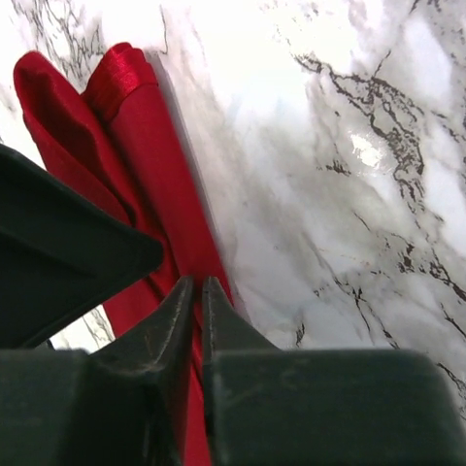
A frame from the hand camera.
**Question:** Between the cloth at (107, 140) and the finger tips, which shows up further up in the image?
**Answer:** the cloth at (107, 140)

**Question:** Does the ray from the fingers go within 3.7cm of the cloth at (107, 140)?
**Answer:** no

